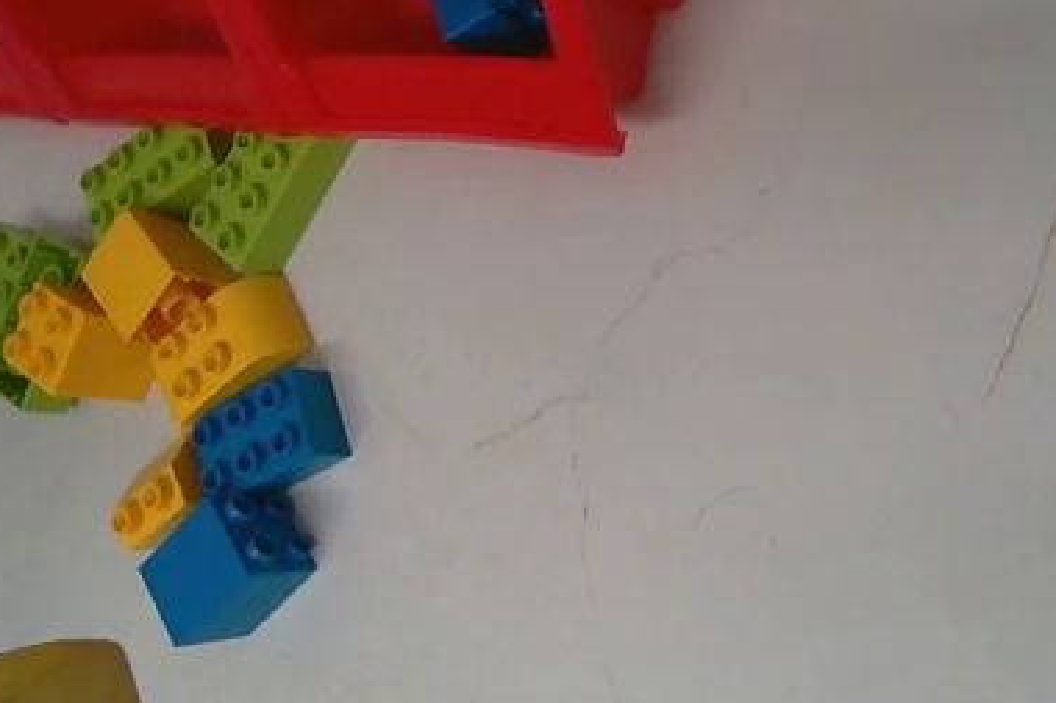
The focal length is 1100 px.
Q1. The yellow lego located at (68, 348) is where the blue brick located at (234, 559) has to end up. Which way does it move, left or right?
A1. left

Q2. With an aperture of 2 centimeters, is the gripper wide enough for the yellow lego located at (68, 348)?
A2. No.

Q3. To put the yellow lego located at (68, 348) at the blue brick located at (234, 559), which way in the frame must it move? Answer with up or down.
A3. down

